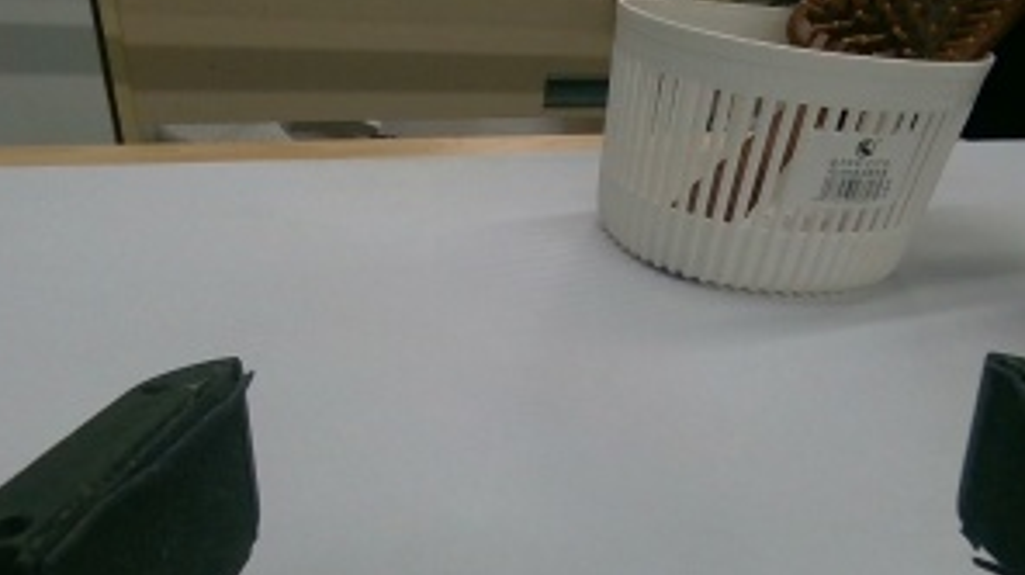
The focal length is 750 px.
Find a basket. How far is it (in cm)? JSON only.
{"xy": [760, 185], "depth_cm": 29.2}
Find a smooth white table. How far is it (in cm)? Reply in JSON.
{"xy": [399, 341], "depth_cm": 26.4}
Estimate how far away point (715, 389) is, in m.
0.26
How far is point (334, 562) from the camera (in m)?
0.18
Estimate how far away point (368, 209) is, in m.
0.36
